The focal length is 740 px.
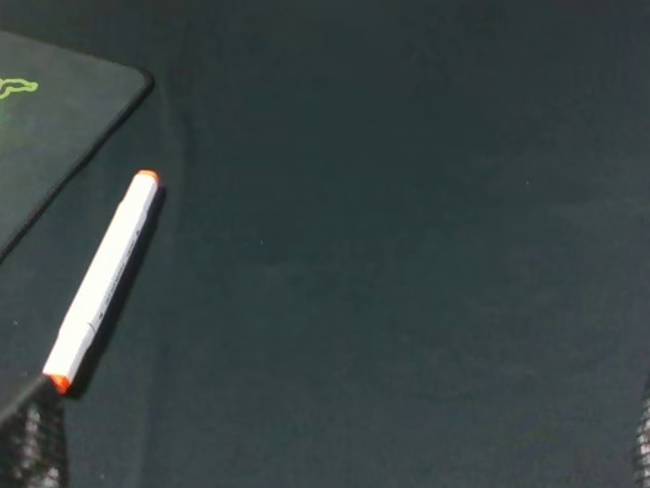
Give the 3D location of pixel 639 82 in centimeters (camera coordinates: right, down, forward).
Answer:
(22.8, -11.7, 54.5)

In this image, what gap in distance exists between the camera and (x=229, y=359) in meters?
0.399

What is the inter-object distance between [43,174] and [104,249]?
91 millimetres

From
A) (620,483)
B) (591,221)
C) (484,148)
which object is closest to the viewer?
(620,483)

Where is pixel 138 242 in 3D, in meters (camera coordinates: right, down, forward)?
(-0.113, -0.001, 0.450)

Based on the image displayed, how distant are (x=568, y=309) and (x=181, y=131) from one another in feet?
0.905

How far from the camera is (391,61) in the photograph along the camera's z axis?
561 mm

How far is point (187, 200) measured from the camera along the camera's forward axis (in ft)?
1.547

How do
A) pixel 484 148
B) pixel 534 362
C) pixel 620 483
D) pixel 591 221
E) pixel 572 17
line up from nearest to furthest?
1. pixel 620 483
2. pixel 534 362
3. pixel 591 221
4. pixel 484 148
5. pixel 572 17

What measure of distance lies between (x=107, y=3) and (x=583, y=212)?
0.405m

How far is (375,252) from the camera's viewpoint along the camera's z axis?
1.461 ft

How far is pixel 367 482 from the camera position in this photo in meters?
0.358

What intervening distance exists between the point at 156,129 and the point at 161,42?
0.099 metres

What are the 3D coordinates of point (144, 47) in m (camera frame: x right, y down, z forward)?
(-0.138, -0.150, 0.569)

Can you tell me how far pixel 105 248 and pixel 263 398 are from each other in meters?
0.129

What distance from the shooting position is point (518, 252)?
446 mm

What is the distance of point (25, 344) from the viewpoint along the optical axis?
406 mm

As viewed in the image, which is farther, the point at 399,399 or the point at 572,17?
the point at 572,17

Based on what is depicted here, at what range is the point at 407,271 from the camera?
1.429ft

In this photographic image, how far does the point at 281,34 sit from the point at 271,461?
13.62 inches

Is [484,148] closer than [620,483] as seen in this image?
No

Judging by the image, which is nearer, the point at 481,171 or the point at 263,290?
the point at 263,290

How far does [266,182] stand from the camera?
1.577 feet
